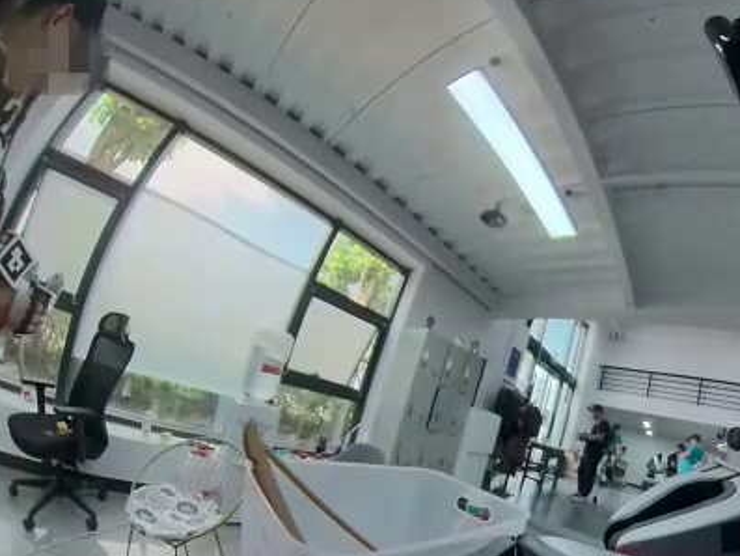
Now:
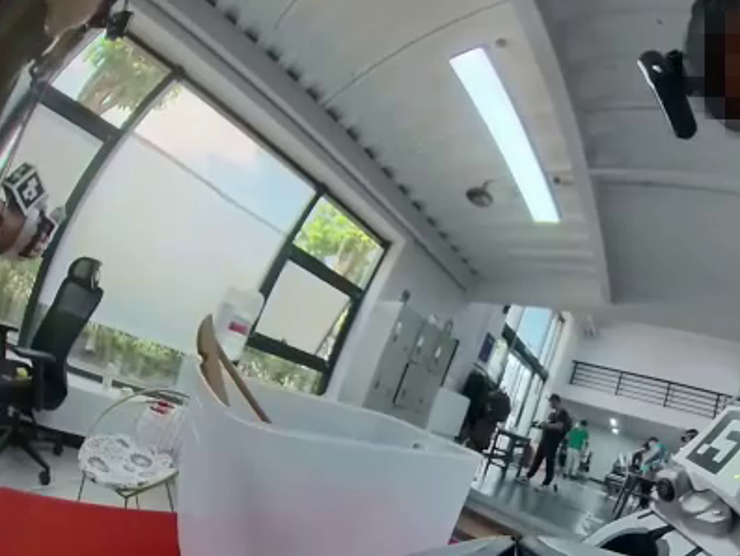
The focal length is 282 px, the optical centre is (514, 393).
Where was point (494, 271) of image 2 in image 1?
[515, 287]
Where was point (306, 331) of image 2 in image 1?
[337, 363]
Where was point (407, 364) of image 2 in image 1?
[437, 388]
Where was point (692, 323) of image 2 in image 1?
[720, 321]
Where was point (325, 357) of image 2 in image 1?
[357, 387]
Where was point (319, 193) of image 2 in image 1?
[336, 228]
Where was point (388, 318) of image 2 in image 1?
[415, 344]
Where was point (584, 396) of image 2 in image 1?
[614, 400]
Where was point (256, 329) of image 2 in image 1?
[288, 367]
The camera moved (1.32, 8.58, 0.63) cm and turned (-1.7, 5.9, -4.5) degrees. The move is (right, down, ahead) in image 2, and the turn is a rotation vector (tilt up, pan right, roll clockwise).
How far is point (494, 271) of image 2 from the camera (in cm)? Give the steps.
Same point in image 1: (515, 287)
Lens distortion: small
Corrected for the turn = (515, 287) rotated by (1.7, -5.9, 4.5) degrees = (495, 276)
Shift in y = 276 - 271 = 5 px, too small to triangulate
Depth by eye ~ 358.5 cm
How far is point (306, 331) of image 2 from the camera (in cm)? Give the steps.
Same point in image 1: (337, 363)
Lens distortion: too large to triangulate
Depth by eye ~ 244.5 cm
